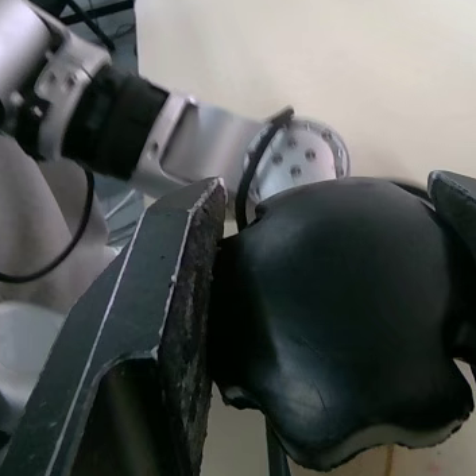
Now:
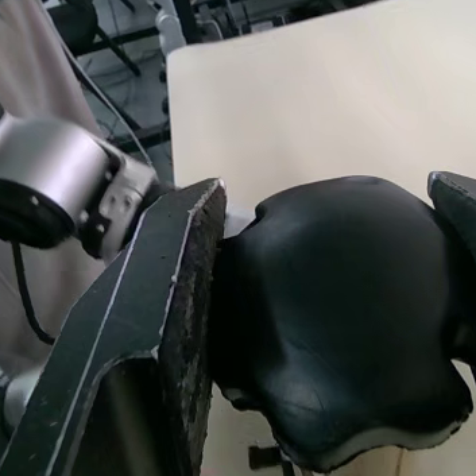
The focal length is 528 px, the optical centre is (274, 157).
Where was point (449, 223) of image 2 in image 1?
on the gripper
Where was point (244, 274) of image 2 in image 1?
on the gripper
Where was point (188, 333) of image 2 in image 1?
on the gripper
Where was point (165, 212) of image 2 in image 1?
on the gripper
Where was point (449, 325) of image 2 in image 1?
on the gripper
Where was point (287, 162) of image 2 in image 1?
[265, 91]
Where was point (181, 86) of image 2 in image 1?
[149, 25]
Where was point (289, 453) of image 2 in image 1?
on the gripper
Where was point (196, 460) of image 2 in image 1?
on the gripper
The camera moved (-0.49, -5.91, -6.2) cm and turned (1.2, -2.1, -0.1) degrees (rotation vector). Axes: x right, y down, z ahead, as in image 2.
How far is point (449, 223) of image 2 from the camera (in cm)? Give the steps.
Same point in image 1: it moves with the camera, so can't triangulate
Depth by eye ≈ 8.6 cm
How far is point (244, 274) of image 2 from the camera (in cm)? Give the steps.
Same point in image 1: it moves with the camera, so can't triangulate
Depth by eye ≈ 8.0 cm
